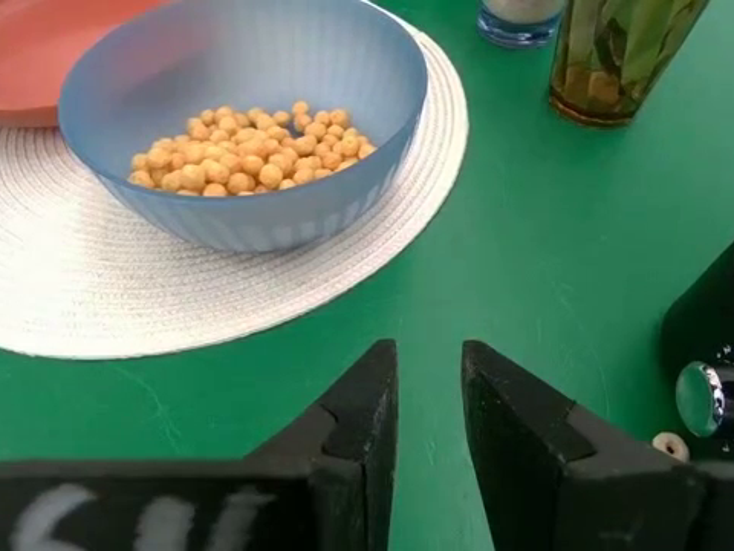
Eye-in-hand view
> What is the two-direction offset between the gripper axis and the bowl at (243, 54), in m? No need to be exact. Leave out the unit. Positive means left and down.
[0.09, -0.08]
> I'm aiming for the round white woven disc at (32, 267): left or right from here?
left
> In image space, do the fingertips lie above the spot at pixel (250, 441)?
yes
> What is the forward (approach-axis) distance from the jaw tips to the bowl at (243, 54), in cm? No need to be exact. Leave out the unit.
23
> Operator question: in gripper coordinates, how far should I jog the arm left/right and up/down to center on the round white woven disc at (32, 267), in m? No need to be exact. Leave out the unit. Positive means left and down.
[0.19, 0.03]
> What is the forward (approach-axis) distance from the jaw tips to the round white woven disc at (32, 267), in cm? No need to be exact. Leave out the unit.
14
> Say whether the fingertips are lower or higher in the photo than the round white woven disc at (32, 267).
lower
